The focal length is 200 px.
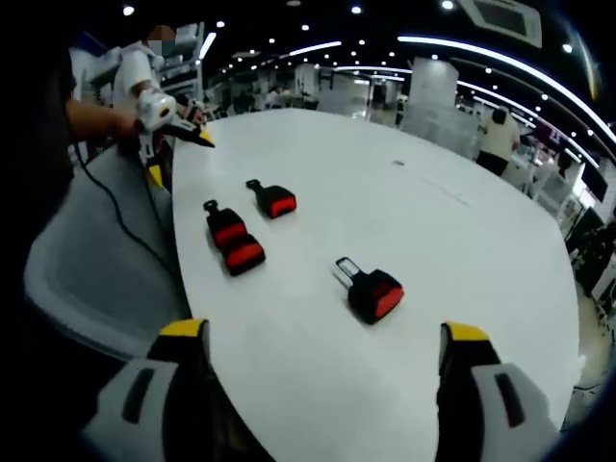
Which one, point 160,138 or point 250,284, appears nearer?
point 250,284

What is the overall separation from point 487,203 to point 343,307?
1.873 ft

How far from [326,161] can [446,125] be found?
2303mm

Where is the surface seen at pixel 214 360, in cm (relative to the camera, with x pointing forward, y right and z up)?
(15.8, -10.0, -12.4)

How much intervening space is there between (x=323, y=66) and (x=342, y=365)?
17.076 ft

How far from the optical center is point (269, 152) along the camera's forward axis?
603 millimetres

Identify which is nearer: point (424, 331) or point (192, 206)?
point (424, 331)

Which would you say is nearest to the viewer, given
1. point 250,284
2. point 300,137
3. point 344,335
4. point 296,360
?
point 296,360

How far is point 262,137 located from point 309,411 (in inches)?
35.53

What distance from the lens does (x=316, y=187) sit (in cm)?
41.8

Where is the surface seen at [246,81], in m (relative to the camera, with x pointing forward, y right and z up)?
(3.658, -1.631, 3.742)

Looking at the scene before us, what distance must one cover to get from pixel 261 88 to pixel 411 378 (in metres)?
5.503

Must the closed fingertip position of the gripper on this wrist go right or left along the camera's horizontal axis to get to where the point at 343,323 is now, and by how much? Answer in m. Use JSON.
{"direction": "right", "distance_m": 0.026}

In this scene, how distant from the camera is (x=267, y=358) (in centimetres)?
16.7

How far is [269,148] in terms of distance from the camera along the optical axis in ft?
2.105

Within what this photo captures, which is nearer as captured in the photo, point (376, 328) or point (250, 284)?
point (376, 328)

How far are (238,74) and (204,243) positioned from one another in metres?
5.333

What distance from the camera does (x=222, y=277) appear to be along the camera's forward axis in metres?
0.237

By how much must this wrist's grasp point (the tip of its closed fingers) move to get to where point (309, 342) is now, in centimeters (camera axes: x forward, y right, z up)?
(5.8, -0.9, -4.3)

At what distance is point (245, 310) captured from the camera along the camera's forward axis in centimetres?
20.6

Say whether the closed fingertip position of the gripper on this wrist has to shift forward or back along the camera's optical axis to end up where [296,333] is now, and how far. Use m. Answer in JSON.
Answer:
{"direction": "forward", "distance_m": 0.065}

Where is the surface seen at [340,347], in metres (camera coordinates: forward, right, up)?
(0.179, 0.025, -0.110)

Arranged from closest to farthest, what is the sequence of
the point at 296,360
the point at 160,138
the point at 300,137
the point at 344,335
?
1. the point at 296,360
2. the point at 344,335
3. the point at 160,138
4. the point at 300,137

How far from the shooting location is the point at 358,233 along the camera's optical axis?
0.310m

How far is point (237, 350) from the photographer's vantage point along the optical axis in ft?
0.558

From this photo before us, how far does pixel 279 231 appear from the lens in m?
0.307

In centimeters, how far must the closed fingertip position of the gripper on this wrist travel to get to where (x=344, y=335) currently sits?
8.0
